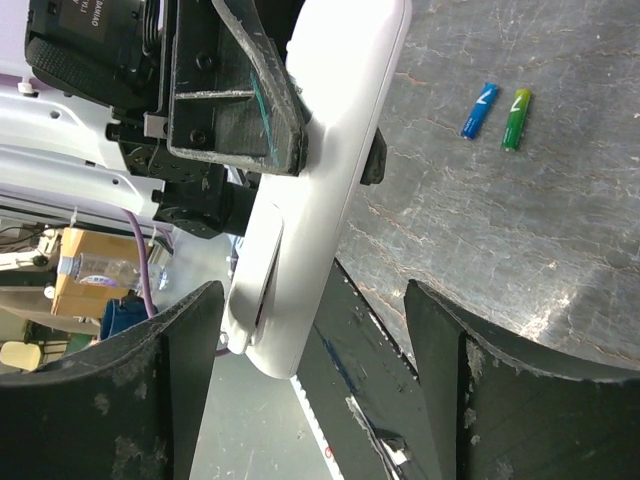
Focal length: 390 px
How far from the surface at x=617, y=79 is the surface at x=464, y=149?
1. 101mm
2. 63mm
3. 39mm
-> 1
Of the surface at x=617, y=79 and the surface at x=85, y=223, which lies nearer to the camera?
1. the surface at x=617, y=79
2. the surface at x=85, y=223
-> 1
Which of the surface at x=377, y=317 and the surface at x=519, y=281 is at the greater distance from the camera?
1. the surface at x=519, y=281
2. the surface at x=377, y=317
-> 2
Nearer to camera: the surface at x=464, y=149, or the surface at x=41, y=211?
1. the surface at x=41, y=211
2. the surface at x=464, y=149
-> 2
